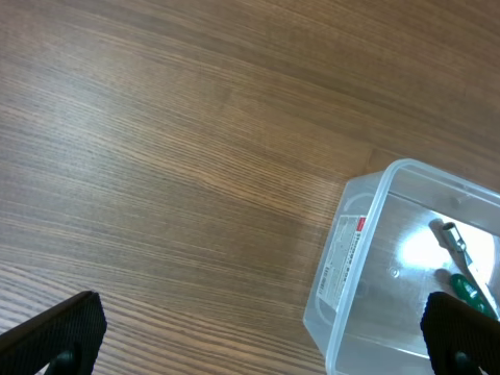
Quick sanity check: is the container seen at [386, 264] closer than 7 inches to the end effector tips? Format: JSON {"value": false}
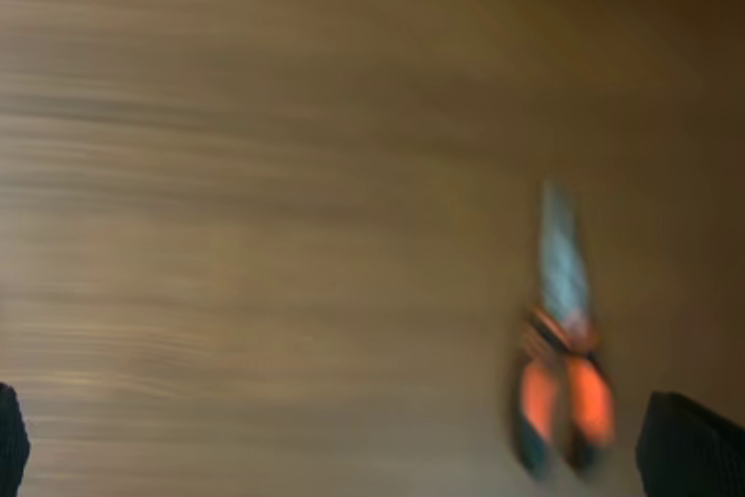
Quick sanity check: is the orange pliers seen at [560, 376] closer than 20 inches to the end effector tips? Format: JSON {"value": true}
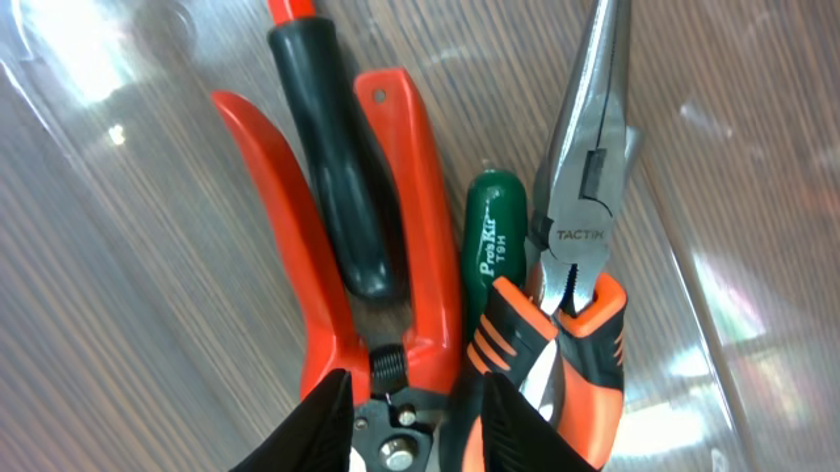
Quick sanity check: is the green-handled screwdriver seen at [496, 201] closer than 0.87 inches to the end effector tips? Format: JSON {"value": false}
